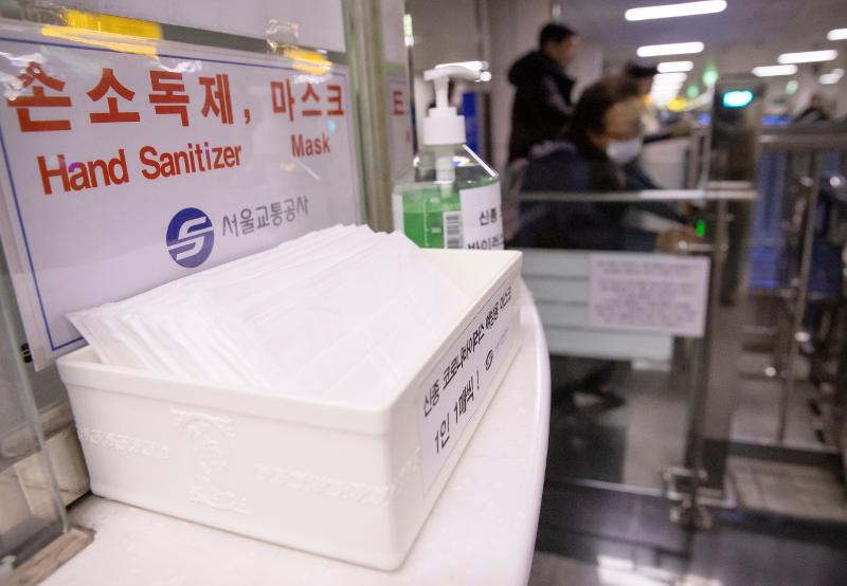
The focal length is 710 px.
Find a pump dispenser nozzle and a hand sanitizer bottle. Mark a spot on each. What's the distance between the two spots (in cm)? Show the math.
Pump dispenser nozzle: pixel (443, 111), depth ~ 69.6 cm
Hand sanitizer bottle: pixel (449, 182), depth ~ 71.4 cm
Offset in the image plane ~ 6.8 cm
Depth offset = 71.4 - 69.6 = 1.8 cm
Total distance = sqrt(offset in the image plane**2 + depth offset**2) = sqrt(6.8**2 + 1.8**2) = 7.0 cm
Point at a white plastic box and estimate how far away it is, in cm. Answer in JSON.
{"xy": [300, 438], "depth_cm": 41.6}
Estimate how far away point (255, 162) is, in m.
0.652
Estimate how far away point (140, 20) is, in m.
0.540
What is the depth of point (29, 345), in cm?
48.3
